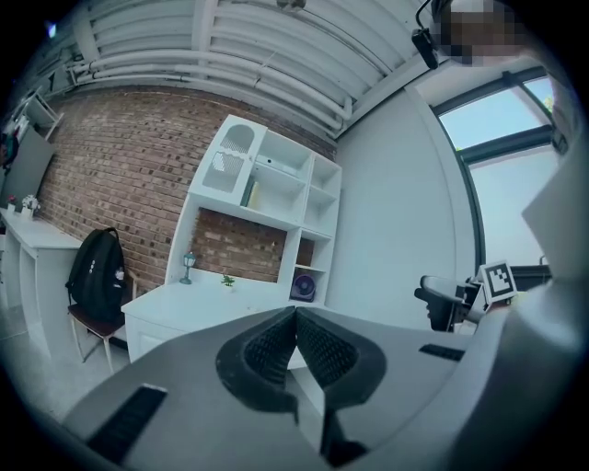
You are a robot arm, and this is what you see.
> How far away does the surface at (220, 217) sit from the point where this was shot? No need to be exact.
about 1.03 m
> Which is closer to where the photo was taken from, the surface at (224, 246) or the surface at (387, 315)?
the surface at (387, 315)
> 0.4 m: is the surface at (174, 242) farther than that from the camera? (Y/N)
Y
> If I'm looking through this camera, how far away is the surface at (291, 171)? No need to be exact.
about 0.96 m
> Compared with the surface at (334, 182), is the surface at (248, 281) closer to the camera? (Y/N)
Y
